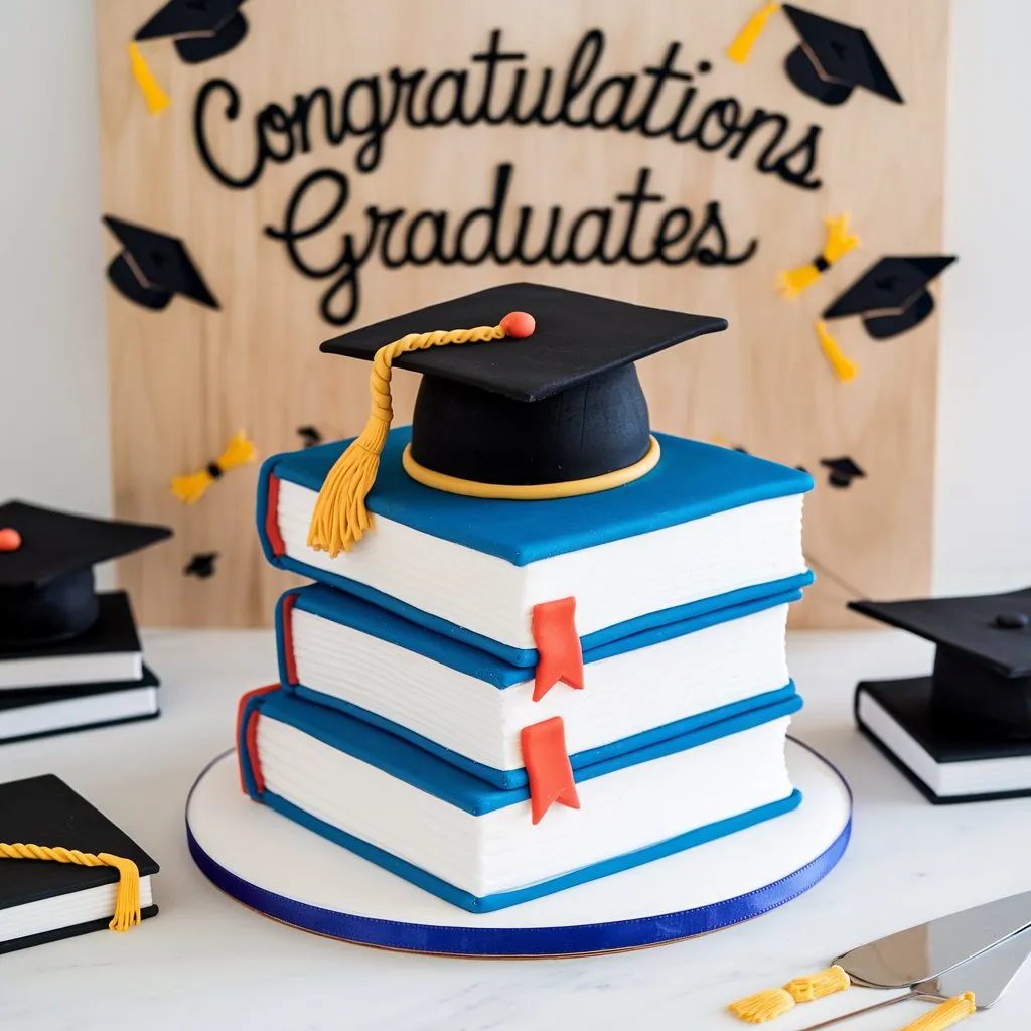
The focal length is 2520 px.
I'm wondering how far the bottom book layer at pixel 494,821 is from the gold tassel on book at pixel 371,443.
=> 0.192 meters.
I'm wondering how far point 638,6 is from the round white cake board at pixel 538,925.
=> 0.642 meters.
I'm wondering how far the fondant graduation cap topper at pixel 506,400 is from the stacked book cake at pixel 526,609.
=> 0.108 meters.
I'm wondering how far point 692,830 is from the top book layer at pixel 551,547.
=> 0.189 meters.
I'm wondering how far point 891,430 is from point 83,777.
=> 0.569 meters.
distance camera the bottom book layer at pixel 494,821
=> 1.171 meters.
